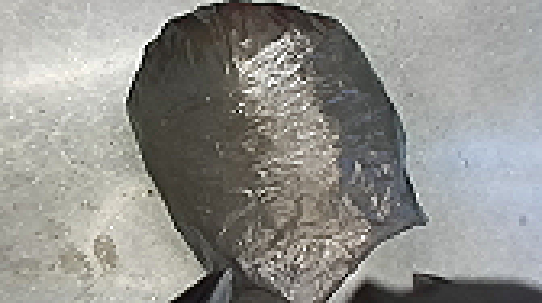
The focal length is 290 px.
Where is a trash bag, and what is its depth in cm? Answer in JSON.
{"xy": [259, 146], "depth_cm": 26.8}
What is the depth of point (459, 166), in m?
0.649
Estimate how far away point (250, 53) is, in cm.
26.6
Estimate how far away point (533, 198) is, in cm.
73.2
